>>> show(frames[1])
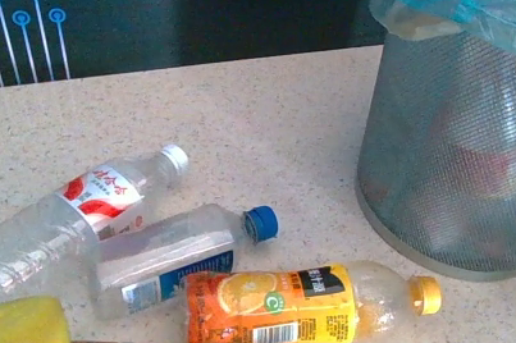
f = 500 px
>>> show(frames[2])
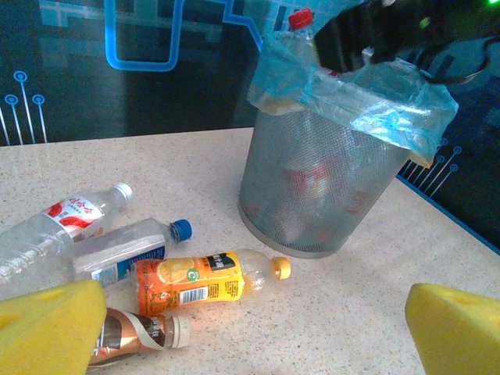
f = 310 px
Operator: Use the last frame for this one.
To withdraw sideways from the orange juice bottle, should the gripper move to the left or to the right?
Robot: Right
